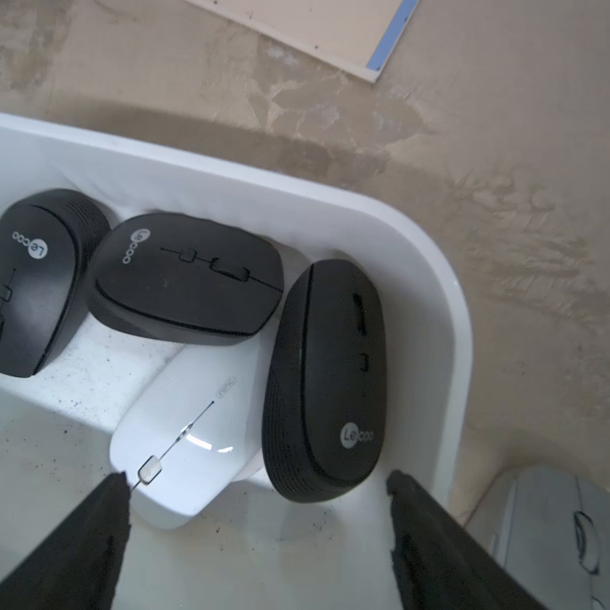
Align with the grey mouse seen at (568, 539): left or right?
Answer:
Right
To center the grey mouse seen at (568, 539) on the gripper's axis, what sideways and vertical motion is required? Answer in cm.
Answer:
12.5 cm to the right; 5.4 cm down
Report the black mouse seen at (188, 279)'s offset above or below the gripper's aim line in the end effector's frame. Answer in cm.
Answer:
2.9 cm up
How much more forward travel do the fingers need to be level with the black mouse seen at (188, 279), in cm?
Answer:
7.6 cm
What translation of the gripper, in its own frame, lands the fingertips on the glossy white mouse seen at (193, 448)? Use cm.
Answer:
3.1 cm to the left; 4.1 cm down; 5.2 cm forward
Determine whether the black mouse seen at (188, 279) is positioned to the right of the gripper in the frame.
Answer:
No
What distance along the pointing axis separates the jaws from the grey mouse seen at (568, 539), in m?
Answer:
0.022 m
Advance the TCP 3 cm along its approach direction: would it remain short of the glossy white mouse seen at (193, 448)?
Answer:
Yes
